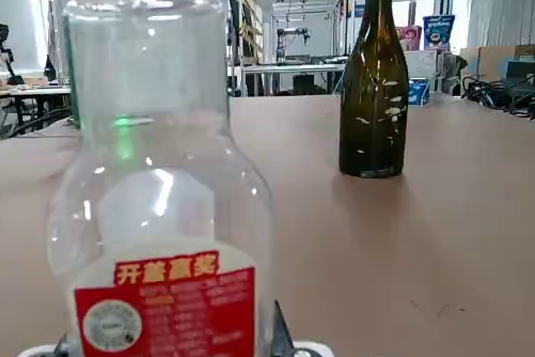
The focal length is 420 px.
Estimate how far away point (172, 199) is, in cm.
10.1
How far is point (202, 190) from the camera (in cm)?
10.4
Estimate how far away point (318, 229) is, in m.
0.395
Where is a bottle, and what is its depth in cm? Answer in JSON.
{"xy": [374, 104], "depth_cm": 53.1}
